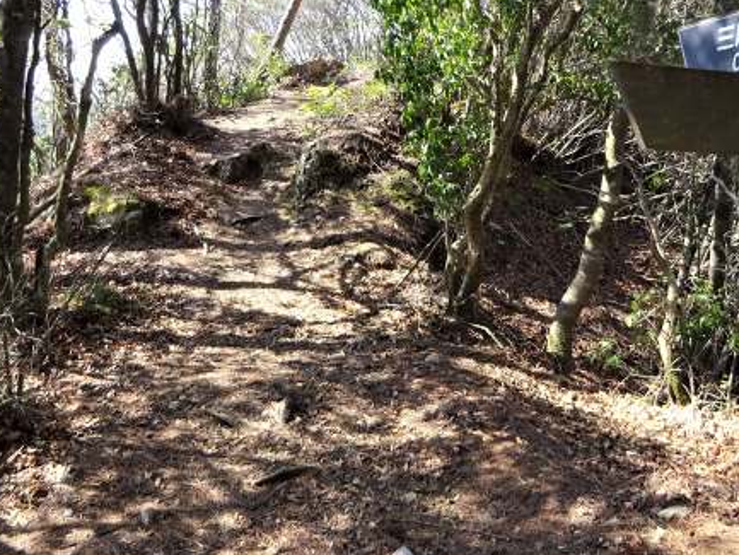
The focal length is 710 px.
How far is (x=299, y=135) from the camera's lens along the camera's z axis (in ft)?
41.0

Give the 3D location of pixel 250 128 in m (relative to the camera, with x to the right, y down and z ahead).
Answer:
(-2.25, -2.82, 13.37)

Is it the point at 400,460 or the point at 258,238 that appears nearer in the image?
the point at 400,460

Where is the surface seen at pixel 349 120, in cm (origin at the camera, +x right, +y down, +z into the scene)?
(-32, -248, 1105)

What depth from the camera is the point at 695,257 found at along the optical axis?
690 centimetres

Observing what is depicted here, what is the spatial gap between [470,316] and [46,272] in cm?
375

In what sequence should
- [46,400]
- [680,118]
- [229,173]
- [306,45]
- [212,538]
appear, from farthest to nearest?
[306,45] → [229,173] → [46,400] → [212,538] → [680,118]

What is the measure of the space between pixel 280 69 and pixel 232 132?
4.68 meters

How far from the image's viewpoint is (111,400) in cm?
526

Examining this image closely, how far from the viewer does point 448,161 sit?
256 inches

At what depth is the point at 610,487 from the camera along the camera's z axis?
410 centimetres

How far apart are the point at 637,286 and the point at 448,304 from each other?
423 cm

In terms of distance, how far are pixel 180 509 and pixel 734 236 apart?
203 inches

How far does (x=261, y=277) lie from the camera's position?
7.67 metres

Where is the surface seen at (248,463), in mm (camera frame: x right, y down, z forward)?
(-730, 1122, 4447)

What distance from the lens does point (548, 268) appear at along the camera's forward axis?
9697mm

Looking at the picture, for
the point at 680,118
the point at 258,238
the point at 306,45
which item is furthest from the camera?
the point at 306,45

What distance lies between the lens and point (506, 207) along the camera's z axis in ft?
34.0

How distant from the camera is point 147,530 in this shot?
154 inches

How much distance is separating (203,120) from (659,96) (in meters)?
12.3

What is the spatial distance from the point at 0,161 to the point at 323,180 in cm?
445

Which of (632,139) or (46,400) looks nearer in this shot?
(46,400)

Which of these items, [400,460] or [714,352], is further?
[714,352]
